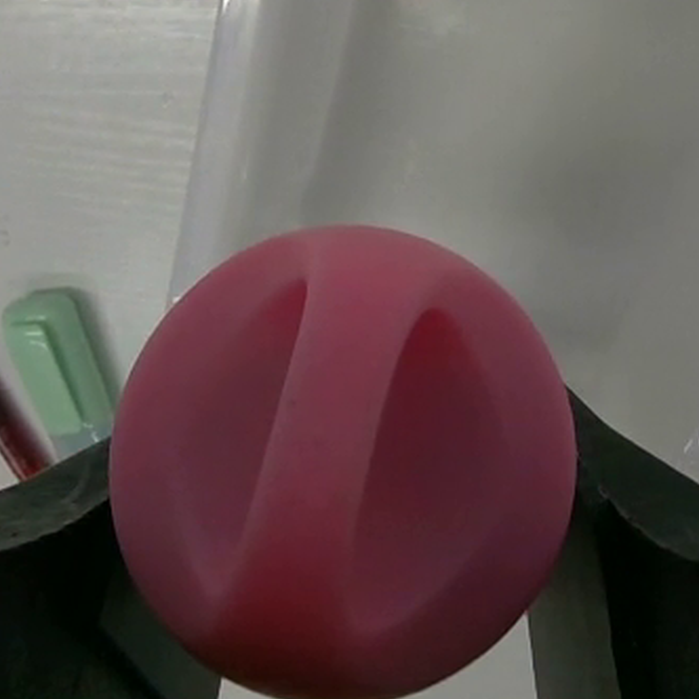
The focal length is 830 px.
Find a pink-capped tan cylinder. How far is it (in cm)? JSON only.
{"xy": [340, 464], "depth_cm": 7.2}
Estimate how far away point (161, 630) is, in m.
0.089
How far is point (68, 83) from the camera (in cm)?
23.8
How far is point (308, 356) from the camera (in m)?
0.076
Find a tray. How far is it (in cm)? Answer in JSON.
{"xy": [220, 146], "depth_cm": 24.0}
